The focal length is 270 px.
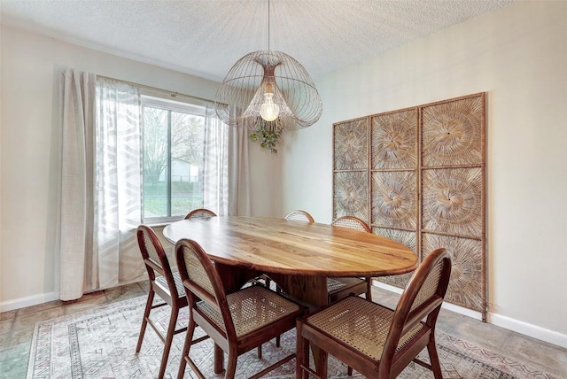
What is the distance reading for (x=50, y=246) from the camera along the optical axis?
2.55 m

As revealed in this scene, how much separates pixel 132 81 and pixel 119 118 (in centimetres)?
45

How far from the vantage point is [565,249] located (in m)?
1.88

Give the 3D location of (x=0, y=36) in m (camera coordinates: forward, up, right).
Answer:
(2.29, 1.28, -2.36)

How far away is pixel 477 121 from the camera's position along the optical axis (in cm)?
222

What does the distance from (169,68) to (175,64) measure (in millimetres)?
135

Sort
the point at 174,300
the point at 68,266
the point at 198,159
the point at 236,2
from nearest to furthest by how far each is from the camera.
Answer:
the point at 174,300, the point at 236,2, the point at 68,266, the point at 198,159

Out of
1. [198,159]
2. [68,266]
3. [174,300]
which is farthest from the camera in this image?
[198,159]

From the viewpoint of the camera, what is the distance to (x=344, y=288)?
168cm

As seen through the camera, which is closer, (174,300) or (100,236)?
(174,300)

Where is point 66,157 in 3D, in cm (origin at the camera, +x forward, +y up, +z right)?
(250, 29, -198)

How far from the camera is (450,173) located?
2.37 m

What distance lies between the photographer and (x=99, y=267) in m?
2.71

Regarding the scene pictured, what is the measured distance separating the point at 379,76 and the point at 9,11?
3249 millimetres

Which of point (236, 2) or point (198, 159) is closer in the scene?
point (236, 2)

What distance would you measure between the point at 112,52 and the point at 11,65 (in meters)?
0.81

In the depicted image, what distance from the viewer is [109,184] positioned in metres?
2.77

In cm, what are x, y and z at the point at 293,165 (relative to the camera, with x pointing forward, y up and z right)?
(391, 35, 15)

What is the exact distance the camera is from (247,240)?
5.24ft

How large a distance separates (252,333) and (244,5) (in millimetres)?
2204

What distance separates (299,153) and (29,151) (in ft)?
9.30

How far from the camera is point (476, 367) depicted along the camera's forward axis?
5.39 ft
